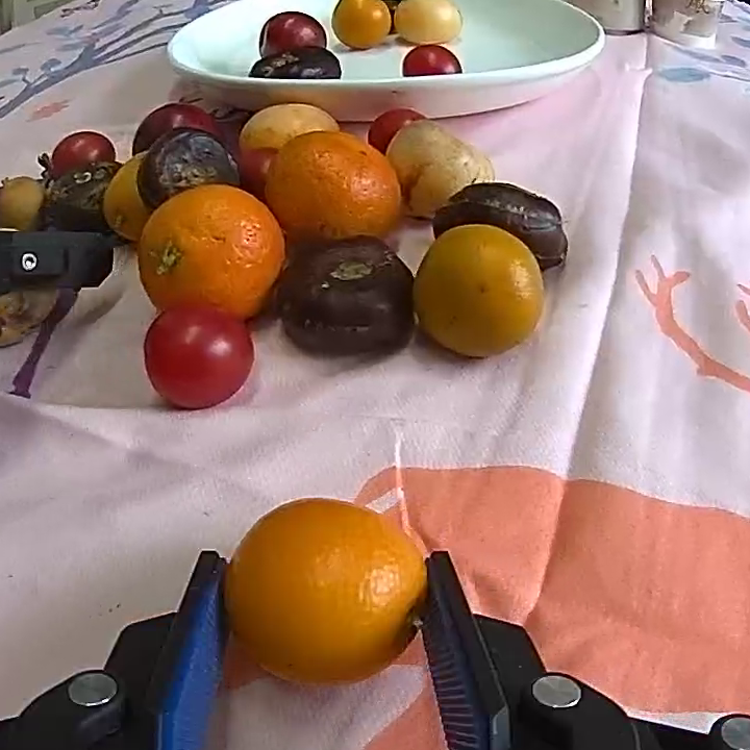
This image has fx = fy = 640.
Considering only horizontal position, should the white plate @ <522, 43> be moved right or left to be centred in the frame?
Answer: left
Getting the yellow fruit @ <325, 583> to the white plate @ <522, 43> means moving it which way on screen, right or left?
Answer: right
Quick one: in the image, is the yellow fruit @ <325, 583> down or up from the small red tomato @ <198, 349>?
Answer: down
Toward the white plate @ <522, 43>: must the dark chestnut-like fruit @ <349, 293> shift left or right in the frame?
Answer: right
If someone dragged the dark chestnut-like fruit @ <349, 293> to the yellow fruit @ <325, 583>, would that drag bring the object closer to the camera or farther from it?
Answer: closer
